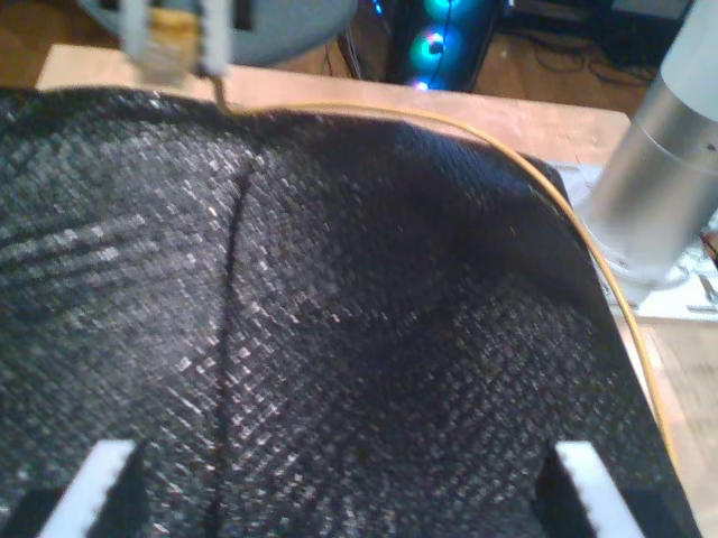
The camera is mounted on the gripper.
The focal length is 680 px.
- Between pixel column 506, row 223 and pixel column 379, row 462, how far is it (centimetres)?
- About 20cm apart.
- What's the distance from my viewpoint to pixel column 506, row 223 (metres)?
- It's 0.47m away.
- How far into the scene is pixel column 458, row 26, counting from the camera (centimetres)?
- Pixel column 458, row 26 sits about 143cm away.
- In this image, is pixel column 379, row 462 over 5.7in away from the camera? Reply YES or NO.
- YES
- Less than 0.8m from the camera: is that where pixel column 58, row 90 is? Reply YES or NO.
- YES
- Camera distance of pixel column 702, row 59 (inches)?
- 17in or so.
